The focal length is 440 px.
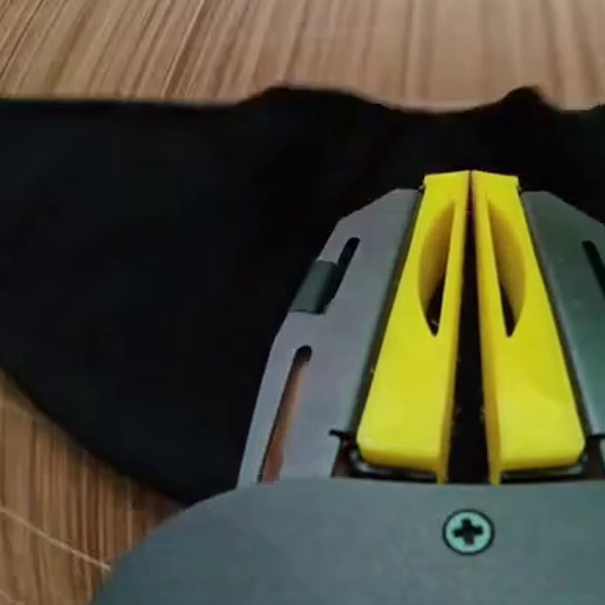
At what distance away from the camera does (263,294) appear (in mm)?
270

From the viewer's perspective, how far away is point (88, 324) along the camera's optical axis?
304mm

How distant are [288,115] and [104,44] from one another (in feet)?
0.85

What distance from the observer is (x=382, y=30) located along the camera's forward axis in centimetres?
30.6

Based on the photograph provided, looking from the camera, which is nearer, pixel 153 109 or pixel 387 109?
pixel 387 109

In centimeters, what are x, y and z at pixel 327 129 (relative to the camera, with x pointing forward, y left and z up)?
(28.4, -1.3, 11.3)

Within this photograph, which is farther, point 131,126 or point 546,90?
point 131,126

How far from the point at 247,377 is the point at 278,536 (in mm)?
206

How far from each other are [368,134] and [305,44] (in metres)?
0.12

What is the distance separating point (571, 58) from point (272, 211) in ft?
0.81

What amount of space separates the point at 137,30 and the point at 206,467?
390 millimetres

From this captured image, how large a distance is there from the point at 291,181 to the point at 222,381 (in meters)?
0.13

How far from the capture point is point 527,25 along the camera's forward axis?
10.57 inches

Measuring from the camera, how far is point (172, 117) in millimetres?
334

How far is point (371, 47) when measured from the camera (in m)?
0.30

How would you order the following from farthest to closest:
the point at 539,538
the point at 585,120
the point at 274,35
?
the point at 274,35
the point at 585,120
the point at 539,538

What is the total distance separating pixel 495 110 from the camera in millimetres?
246

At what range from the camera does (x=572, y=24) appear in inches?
10.06

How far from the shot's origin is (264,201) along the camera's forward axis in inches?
11.17

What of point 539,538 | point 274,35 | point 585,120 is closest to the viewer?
point 539,538

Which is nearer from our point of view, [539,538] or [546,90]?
[539,538]

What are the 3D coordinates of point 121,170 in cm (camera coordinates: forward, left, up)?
(33.1, 14.3, 9.0)

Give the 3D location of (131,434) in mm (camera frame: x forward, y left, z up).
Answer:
(273, 107, -82)
